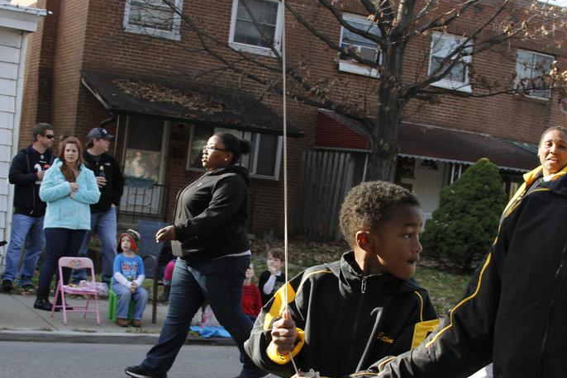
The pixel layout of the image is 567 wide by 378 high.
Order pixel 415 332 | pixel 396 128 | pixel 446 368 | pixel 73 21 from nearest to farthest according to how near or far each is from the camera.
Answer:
1. pixel 446 368
2. pixel 415 332
3. pixel 396 128
4. pixel 73 21

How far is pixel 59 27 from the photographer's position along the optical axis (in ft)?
70.5

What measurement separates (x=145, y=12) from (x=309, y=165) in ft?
16.9

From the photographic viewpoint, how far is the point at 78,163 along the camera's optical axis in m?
11.2

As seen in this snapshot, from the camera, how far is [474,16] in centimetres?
2349

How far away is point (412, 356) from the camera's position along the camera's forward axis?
2640 mm

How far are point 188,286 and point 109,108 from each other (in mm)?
10987

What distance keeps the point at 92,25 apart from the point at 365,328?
17.3 metres

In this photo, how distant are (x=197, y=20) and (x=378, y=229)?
17369 millimetres

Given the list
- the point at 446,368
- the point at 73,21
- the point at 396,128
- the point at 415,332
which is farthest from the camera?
the point at 73,21

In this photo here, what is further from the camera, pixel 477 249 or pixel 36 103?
pixel 36 103

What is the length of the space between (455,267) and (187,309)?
12.2 metres

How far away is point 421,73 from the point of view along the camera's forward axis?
2244cm

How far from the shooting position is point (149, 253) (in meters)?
14.6

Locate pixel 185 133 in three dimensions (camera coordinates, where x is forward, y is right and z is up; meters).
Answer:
(20.61, -2.16, 1.23)

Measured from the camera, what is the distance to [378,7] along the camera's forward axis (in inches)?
610

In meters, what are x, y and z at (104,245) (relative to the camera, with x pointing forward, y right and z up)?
(12.12, -2.32, -0.74)

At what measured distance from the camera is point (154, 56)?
20.1 meters

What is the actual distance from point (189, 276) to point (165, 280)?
418cm

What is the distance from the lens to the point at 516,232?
2420 millimetres

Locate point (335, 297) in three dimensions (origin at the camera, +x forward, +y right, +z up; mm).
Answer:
(3432, 194, -403)

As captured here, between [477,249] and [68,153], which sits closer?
[68,153]
